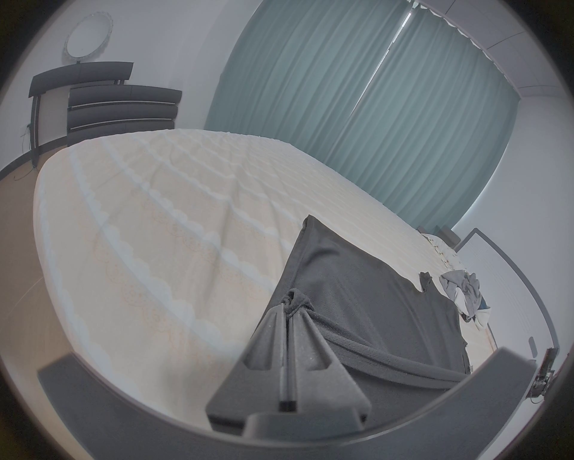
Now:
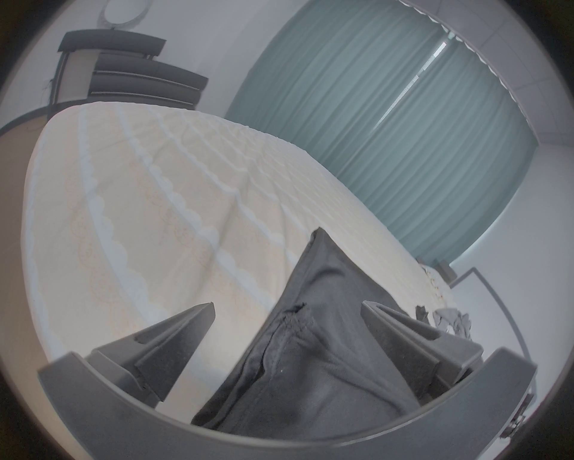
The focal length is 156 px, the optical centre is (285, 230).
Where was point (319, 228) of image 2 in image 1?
[309, 216]
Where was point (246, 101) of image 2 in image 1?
[223, 106]
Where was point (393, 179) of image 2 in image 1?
[381, 155]
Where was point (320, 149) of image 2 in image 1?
[304, 138]
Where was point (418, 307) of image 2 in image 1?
[421, 274]
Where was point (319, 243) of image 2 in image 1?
[310, 228]
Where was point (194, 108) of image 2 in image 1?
[174, 123]
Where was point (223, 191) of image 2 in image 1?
[216, 199]
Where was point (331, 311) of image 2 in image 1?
[329, 285]
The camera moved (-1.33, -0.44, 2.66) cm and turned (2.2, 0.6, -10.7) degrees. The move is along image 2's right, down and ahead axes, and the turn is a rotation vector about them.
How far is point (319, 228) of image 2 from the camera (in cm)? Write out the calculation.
In image 1: (309, 216)
Lens distortion: small
Corrected for the turn = (309, 216) rotated by (-2.2, -0.6, 10.7) degrees = (309, 227)
Parallax in x = 309 - 319 = -10 px
Pixels from centre = 309 - 285 = 24 px
Depth = (focal length * move right - pixels from centre * move ahead) / parallax = (156 * (-1.33) - 24 * 2.66) / (-10) = (-207.48 - 63.84) / (-10) = -271.32 / (-10) = 27.1 cm
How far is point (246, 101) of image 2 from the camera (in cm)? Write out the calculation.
In image 1: (223, 106)
Lens distortion: too large to triangulate
Depth by eye ~ 155.5 cm
